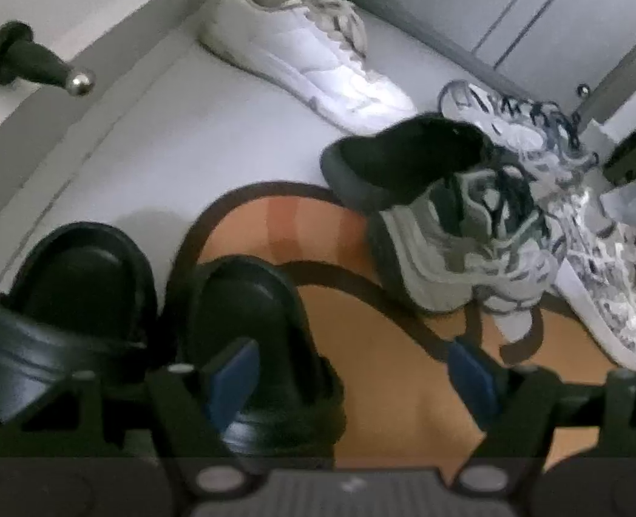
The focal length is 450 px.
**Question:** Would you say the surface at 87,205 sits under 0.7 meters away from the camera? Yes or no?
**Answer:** yes

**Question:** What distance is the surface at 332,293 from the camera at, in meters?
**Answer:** About 0.363 meters.

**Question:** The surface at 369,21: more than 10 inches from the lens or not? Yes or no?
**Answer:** yes

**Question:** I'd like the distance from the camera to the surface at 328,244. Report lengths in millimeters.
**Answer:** I'd say 390 millimeters.

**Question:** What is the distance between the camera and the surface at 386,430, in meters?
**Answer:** It's 0.314 meters away.

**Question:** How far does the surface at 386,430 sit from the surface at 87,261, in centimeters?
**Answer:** approx 23.5 centimeters

